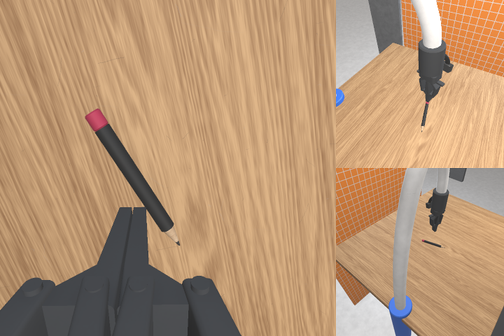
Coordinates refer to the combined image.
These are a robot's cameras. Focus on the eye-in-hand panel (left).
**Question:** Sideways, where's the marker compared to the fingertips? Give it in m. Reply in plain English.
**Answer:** In the left-right direction, the marker is displaced from the claw by 0.009 m left.

